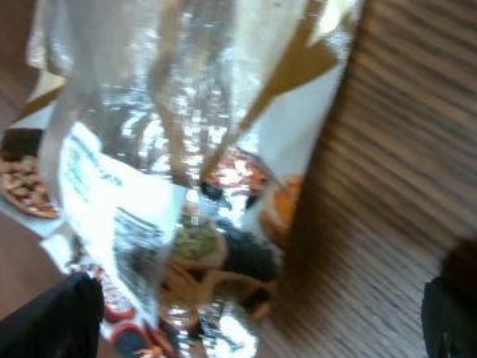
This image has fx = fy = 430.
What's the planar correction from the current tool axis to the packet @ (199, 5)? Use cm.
1.7 to the left / 5.8 up
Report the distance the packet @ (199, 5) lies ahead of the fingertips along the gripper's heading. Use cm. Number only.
3.1
